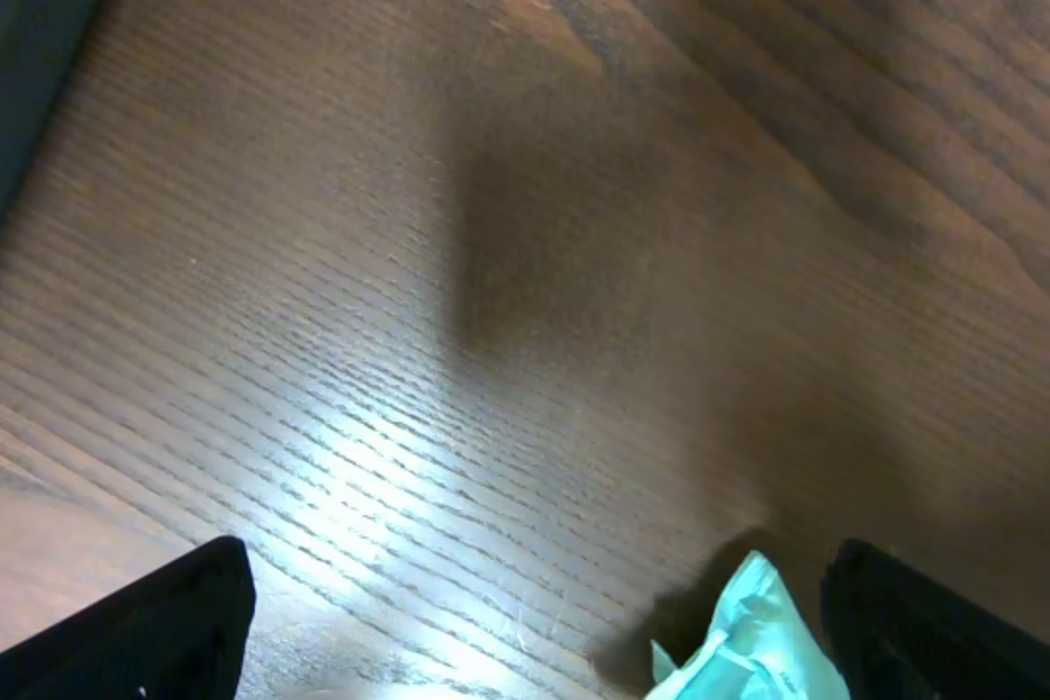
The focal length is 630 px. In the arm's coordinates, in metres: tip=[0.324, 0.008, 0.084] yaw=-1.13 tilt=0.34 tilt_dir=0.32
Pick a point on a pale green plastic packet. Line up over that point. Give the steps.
Pale green plastic packet: pixel (759, 660)
Where the gripper would land: (517, 426)
Gap right in the picture ≈ 0.071 m
Gap up in the picture ≈ -0.065 m
Picture right, in the arm's axes = (cos(yaw), sin(yaw)) = (cos(-1.13), sin(-1.13)) = (0.427, -0.904)
Picture up, in the arm's axes = (-sin(yaw), cos(yaw)) = (0.904, 0.427)
Move = gap right * picture right + gap up * picture up = 0.071 * (0.427, -0.904) + (-0.065) * (0.904, 0.427) = (-0.028, -0.092) m
New position = tip + move = (0.324, 0.008) + (-0.028, -0.092) = (0.296, -0.084) m
Length of the move = sqrt((-0.028)^2 + (-0.092)^2) = 0.096 m
Lined up to begin with (within 0.02 m)? 0.096 >= 0.02, so no
